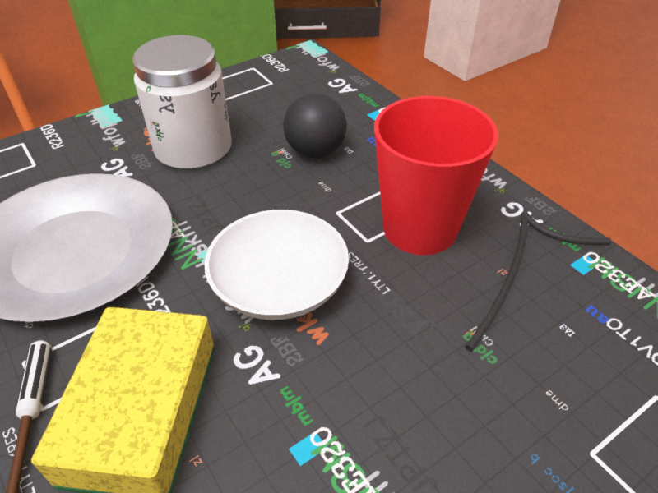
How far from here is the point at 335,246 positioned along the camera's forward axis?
1.457ft

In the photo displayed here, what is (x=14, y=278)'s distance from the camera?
1.455 feet

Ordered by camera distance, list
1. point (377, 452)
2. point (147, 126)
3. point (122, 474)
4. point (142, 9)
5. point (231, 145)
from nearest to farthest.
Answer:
point (122, 474)
point (377, 452)
point (147, 126)
point (231, 145)
point (142, 9)

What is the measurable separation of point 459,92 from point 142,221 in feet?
5.08

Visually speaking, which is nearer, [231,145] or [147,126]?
[147,126]

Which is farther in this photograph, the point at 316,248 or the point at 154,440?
the point at 316,248

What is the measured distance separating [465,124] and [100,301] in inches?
12.09

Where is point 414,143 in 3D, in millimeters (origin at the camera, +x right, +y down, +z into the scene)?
(71, -85, 468)

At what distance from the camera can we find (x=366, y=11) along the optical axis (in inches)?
79.61

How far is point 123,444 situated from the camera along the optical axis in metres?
0.31

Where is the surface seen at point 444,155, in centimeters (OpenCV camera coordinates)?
(9.6, -7.5, 47.0)

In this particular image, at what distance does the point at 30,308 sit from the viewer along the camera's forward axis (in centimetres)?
41.1

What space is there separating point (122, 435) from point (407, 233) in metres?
0.25

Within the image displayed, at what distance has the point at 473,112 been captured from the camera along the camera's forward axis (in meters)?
0.43

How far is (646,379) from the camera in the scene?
0.39 meters

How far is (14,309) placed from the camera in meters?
0.41

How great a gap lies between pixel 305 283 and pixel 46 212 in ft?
0.79

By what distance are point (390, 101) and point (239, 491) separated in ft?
1.46

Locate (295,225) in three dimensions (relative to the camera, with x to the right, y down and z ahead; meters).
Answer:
(-0.027, -0.017, 0.464)

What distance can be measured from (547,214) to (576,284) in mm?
81

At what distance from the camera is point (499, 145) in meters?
1.63

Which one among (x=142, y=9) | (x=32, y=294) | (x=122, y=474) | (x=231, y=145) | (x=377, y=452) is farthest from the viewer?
(x=142, y=9)
